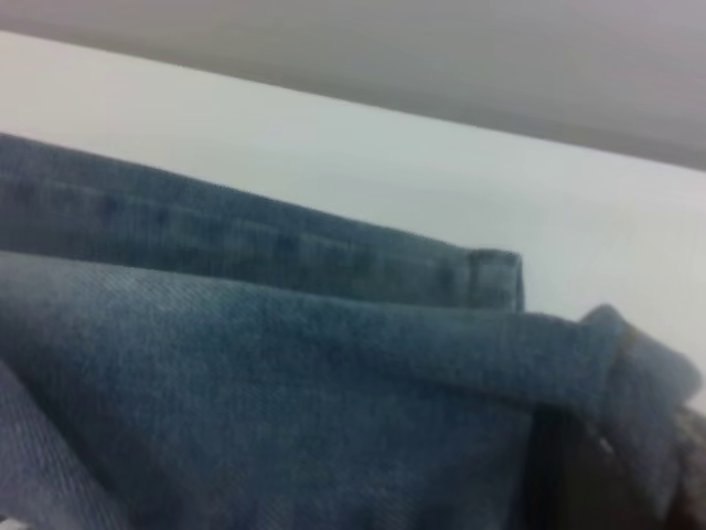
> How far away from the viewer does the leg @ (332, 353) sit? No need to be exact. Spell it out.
One hundred thirty millimetres.
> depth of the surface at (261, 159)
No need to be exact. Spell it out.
Two hundred ninety-two millimetres.
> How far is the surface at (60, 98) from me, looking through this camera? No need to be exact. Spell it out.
Three hundred five millimetres.
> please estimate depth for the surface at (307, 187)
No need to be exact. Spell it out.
Two hundred eighty-seven millimetres.
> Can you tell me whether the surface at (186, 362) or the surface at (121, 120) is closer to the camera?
The surface at (186, 362).
